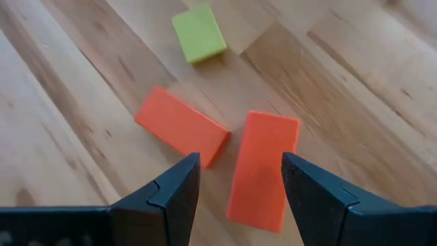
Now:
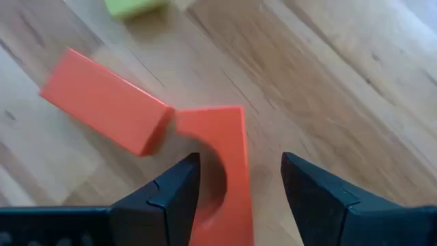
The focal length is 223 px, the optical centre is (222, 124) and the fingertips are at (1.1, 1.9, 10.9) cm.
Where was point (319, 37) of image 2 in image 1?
[353, 75]
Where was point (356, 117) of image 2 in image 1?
[387, 145]
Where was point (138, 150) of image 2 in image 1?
[205, 164]
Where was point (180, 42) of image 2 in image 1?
[236, 79]
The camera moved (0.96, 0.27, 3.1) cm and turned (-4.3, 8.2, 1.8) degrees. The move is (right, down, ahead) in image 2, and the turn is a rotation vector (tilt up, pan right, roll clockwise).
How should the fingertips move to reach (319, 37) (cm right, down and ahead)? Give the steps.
Same point in image 1: (353, 75)
Lens distortion: small
Without the rotation = (353, 75) rotated by (4.3, -8.2, -1.8) degrees = (313, 58)
Disparity in y = 58 - 37 = 21 px
Pixels from centre = 58 - 124 = -66 px
Depth = (focal length · move down - pixels from centre · move ahead) / disparity = (223 · 0.27 - (-66) · 3.1) / 21 = (60.21 - (-204.6)) / 21 = 264.81 / 21 = 12.6 cm
Right of the camera = (x - centre x) · depth / focal length = (319 - 222) · 12.6 / 223 = 5.5 cm
Down from the camera = (y - centre y) · depth / focal length = (37 - 124) · 12.6 / 223 = -4.9 cm
Offset = (right, down, depth) - fingertips = (5.5, -4.9, 12.6) - (1.1, 1.9, 10.9) = (4.4, -6.8, 1.7) cm
If I closed now, would that point be between the fingertips? no
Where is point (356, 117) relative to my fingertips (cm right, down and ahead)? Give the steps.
Same point in image 1: (387, 145)
Lens distortion: small
Without the rotation = (387, 145) rotated by (4.3, -8.2, -1.8) degrees = (342, 123)
Disparity in x = 342 - 356 = -14 px
Pixels from centre = 342 - 222 = 120 px
Depth = (focal length · move right - pixels from centre · move ahead) / disparity = (223 · 0.96 - 120 · 3.1) / (-14) = (214.08 - 372) / (-14) = -157.92 / (-14) = 11.3 cm
Right of the camera = (x - centre x) · depth / focal length = (356 - 222) · 11.3 / 223 = 6.8 cm
Down from the camera = (y - centre y) · depth / focal length = (117 - 124) · 11.3 / 223 = -0.4 cm
Offset = (right, down, depth) - fingertips = (6.8, -0.4, 11.3) - (1.1, 1.9, 10.9) = (5.7, -2.3, 0.4) cm
If I closed now, would that point be between the fingertips? no
